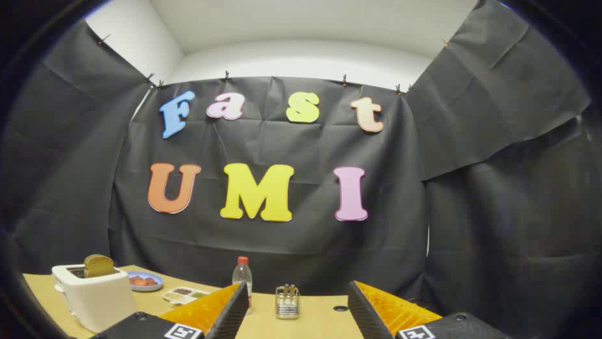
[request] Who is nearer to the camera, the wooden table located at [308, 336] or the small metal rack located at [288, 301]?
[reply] the wooden table
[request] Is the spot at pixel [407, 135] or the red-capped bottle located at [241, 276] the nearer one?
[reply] the red-capped bottle located at [241, 276]
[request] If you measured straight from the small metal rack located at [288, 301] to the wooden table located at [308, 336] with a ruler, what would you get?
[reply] 16.4 cm
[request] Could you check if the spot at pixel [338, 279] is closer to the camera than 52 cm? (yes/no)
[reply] no
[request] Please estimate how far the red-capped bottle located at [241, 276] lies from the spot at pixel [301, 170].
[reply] 66.1 cm
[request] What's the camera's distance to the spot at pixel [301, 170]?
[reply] 104.9 cm
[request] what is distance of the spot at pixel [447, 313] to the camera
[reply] 48.0 cm
